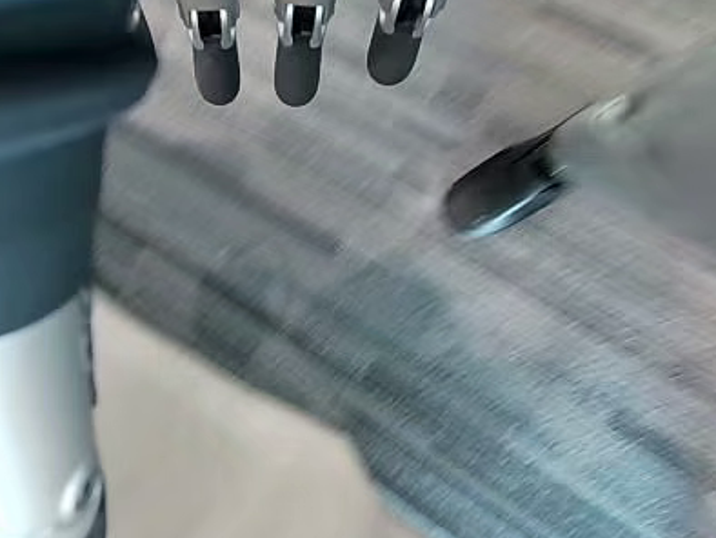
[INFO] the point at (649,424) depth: 60.0 centimetres
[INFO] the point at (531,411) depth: 60.6 centimetres
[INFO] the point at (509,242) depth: 62.2 centimetres
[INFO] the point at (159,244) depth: 64.7 centimetres
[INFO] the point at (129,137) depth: 67.1 centimetres
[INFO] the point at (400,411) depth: 61.7 centimetres
